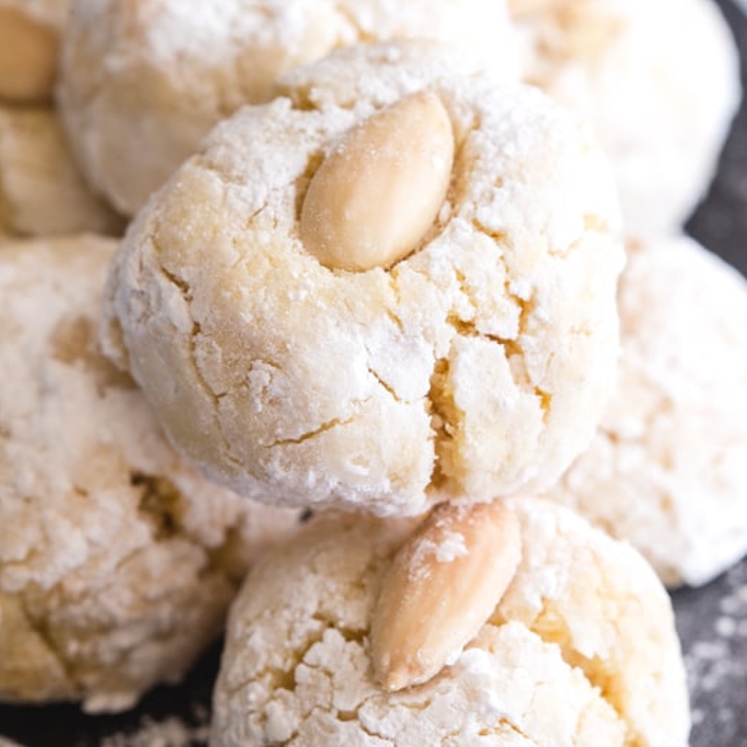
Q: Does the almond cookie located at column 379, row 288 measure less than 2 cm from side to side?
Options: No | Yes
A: No
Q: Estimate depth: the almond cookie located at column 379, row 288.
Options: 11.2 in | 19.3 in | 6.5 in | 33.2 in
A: 6.5 in
